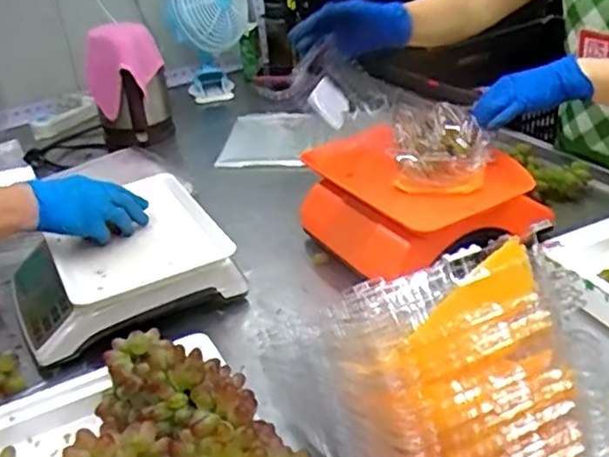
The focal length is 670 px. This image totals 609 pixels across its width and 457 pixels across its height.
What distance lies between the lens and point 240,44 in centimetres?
150.1

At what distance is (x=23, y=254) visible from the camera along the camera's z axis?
0.994m

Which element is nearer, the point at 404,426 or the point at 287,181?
the point at 404,426

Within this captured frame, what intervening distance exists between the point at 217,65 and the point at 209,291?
778 millimetres

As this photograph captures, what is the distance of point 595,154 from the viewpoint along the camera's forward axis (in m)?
1.115

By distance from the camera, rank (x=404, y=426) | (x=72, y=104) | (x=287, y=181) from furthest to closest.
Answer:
(x=72, y=104)
(x=287, y=181)
(x=404, y=426)

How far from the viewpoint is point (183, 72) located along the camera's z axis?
1592 mm

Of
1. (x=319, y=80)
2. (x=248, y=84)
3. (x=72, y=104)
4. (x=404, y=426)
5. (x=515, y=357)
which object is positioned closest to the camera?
(x=404, y=426)

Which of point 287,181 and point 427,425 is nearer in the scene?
point 427,425

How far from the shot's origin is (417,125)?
0.883 m

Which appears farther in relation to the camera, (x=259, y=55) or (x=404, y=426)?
(x=259, y=55)

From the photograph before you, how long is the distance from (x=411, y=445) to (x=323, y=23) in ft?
2.097

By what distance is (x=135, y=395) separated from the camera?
0.651 meters

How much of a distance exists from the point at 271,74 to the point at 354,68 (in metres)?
0.680

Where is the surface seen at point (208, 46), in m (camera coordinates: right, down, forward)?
(-0.203, -0.384, 1.422)

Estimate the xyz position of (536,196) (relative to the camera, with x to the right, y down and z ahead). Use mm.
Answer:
(366, -51, 1059)

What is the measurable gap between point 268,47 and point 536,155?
0.743 meters

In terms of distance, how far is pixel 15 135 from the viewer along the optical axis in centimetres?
143.6

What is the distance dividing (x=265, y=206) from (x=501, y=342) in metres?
0.746

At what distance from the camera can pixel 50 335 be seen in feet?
2.637

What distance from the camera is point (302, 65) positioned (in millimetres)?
902

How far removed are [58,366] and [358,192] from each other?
0.454 metres

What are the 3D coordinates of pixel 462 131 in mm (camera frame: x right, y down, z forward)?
(199, -122, 848)
